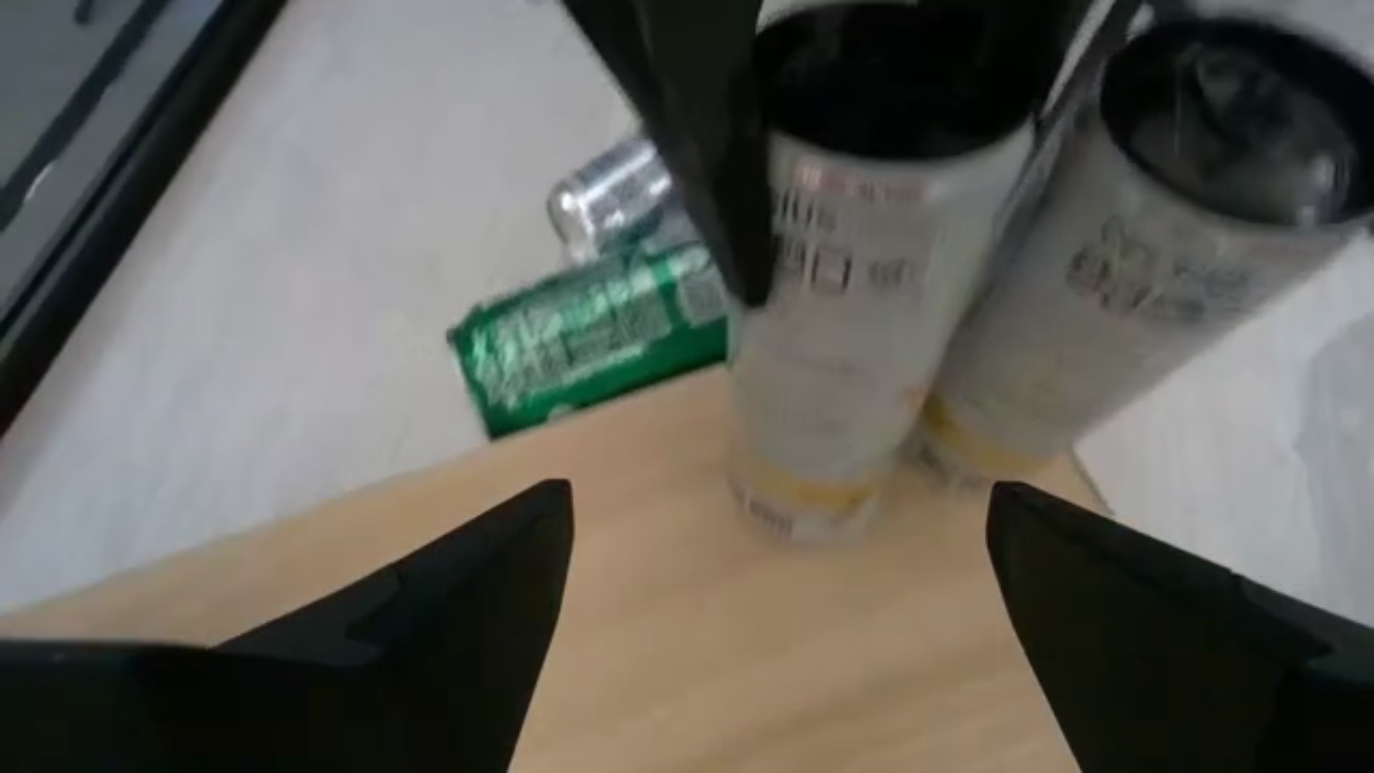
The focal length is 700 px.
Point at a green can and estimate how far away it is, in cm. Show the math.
Position in the image: (604, 331)
Edges: (571, 272), (614, 395)
Span in the image = √((614 − 571)² + (395 − 272)²) = 130 px
Real span ≈ 5.3 cm
Distance = focal length × real span ÷ span in the image = 700 × 5.3 ÷ 130 = 28.5 cm
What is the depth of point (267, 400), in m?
0.327
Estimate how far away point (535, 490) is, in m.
0.101
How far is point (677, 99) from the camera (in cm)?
10.6
